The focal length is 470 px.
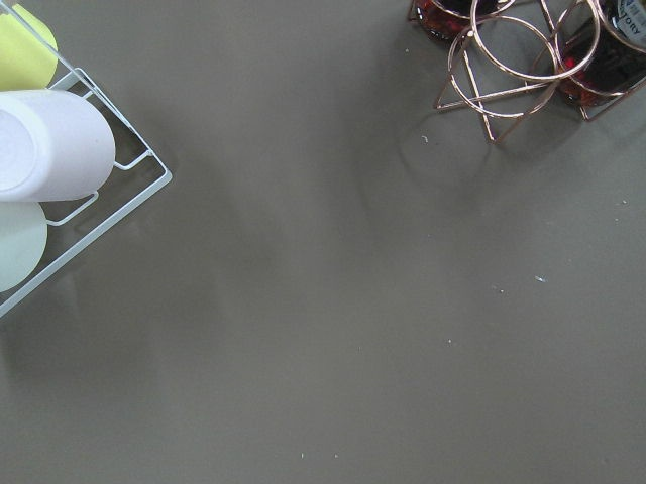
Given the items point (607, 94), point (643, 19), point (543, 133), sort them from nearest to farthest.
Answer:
point (643, 19) → point (607, 94) → point (543, 133)

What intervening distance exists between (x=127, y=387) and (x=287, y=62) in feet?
1.03

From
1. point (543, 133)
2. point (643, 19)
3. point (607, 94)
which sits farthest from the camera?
point (543, 133)

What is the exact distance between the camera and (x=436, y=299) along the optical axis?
396 mm

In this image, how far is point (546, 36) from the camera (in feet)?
1.44

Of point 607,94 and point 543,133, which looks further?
point 543,133

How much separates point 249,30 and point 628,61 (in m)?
0.31

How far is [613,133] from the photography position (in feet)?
1.38

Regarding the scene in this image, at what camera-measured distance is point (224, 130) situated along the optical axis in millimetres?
419

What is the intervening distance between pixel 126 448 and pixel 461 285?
0.30 metres

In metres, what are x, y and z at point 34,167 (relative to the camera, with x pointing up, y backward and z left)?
(0.042, -0.255, 0.157)

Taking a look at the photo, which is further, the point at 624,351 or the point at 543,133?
the point at 543,133

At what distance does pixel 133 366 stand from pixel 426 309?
247 mm

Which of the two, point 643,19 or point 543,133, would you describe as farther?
point 543,133

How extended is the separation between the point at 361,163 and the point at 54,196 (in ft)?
0.79

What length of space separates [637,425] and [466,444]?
14.2cm

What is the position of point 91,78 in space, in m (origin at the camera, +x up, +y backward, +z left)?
(0.152, -0.426, 0.211)

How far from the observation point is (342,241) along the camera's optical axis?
1.324 ft

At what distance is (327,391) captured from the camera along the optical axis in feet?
1.26

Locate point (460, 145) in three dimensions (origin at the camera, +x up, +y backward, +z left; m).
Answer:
(0.088, -0.418, -0.122)

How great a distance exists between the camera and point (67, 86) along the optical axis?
42.3 cm

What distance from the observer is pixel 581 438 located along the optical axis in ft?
1.24

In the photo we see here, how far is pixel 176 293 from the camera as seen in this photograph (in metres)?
0.40
